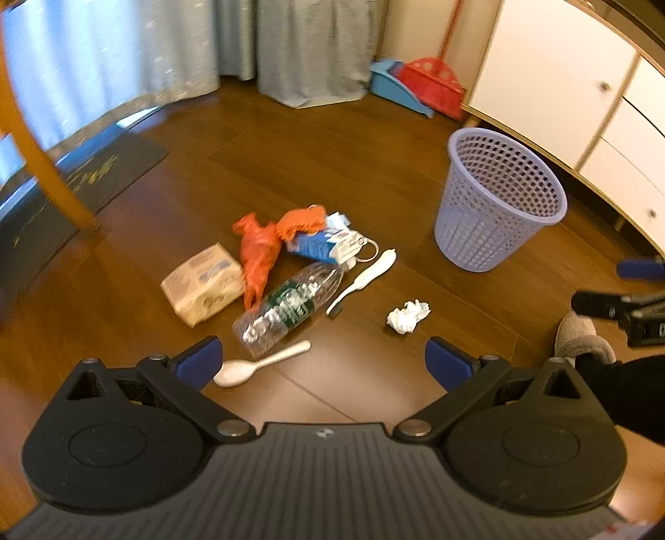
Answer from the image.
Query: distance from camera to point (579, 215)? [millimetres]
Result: 753 millimeters.
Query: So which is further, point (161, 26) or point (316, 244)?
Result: Point (161, 26).
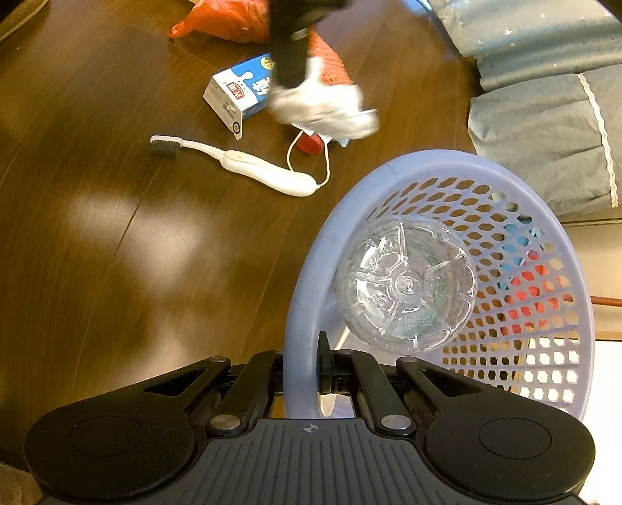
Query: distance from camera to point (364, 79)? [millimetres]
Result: 329 millimeters.
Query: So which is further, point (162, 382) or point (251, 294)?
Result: Point (251, 294).
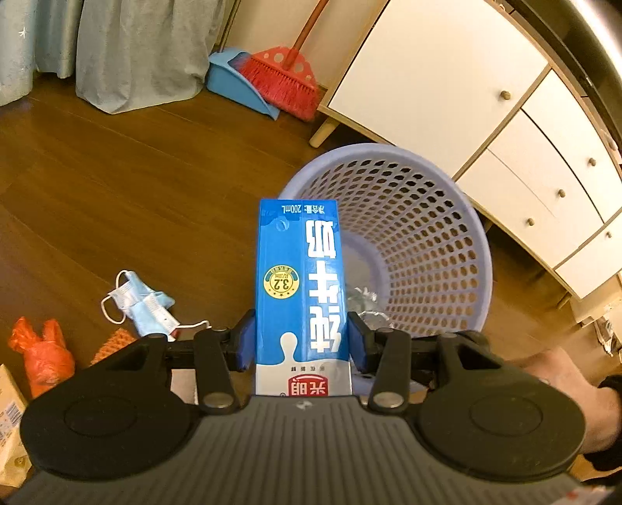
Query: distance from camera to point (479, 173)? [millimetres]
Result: 637 millimeters.
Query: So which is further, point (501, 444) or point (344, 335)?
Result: Point (344, 335).
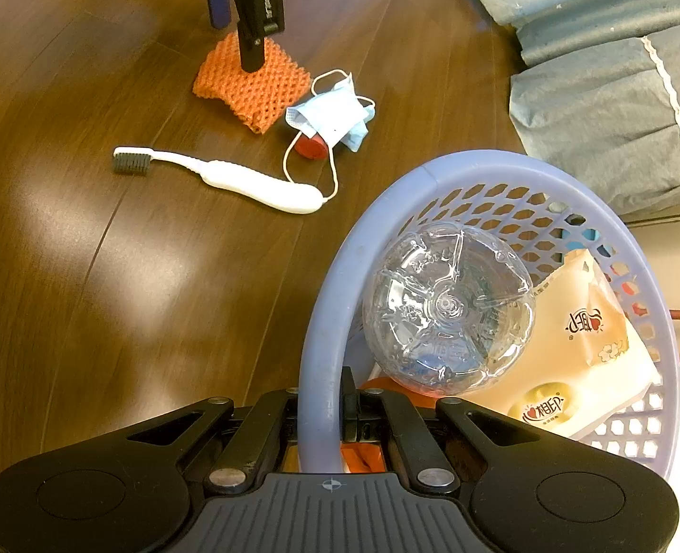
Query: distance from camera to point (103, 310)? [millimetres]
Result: 212 millimeters.
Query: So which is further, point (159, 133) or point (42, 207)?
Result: Point (159, 133).
